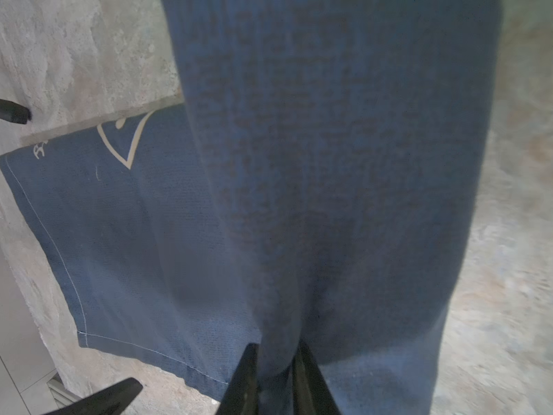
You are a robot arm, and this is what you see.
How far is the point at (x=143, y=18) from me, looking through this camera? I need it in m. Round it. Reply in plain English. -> The estimated depth of the point at (x=143, y=18) from the camera is 0.16 m.
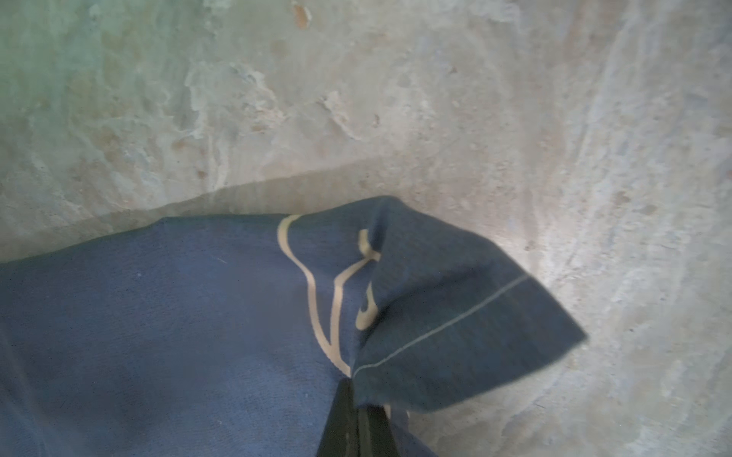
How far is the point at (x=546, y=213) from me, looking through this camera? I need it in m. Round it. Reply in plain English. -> The estimated depth of the point at (x=546, y=213) from the camera is 0.13 m.
